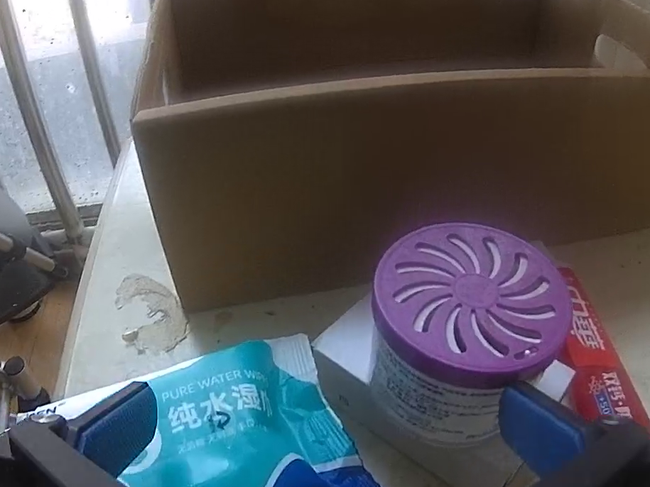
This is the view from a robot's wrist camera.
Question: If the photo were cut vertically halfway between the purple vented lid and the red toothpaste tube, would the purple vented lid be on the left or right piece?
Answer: Left

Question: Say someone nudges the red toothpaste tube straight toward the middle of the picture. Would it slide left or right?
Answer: Left

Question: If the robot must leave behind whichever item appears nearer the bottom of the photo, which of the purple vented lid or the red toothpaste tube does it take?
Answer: The purple vented lid

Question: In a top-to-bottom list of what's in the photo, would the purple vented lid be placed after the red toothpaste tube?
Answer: No

